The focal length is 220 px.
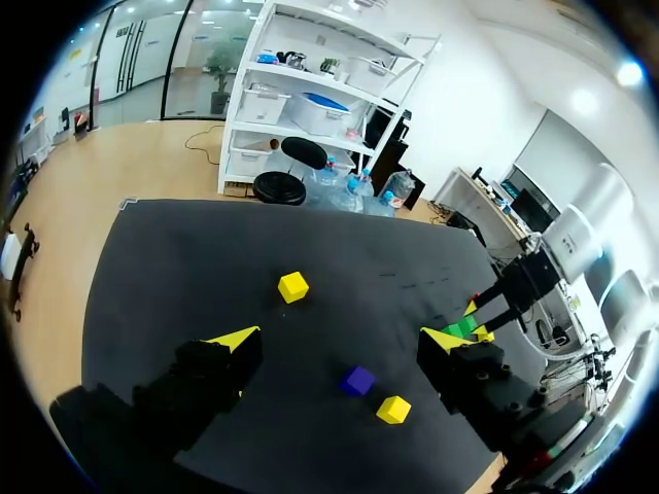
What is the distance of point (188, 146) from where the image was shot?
1657mm

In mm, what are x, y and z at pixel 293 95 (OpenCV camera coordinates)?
(-337, -1164, 1281)

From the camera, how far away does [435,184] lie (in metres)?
2.580

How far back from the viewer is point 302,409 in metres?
0.210

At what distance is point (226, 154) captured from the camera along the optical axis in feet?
4.023

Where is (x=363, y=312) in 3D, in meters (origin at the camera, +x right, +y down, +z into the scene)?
(0.041, 0.100, 0.346)

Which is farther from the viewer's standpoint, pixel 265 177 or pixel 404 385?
pixel 265 177

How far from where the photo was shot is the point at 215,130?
206.0cm

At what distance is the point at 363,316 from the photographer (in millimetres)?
340

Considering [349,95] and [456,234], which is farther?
[349,95]

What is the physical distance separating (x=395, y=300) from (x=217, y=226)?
35.1 centimetres

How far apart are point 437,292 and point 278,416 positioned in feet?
1.339

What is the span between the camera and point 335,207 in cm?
129.8

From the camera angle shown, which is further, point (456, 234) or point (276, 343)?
point (456, 234)

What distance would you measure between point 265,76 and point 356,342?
180.4cm

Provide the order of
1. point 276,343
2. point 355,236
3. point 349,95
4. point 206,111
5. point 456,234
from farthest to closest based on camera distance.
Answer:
point 206,111 → point 349,95 → point 456,234 → point 355,236 → point 276,343

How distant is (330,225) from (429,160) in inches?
91.51

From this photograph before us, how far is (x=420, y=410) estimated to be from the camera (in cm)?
25.4

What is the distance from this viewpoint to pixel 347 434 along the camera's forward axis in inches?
7.95

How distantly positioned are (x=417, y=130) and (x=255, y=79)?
1.622 meters

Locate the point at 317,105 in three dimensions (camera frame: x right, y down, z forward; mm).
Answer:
(-136, -918, 1134)

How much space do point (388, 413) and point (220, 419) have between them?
0.665ft

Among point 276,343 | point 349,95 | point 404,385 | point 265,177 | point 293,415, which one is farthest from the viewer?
point 349,95
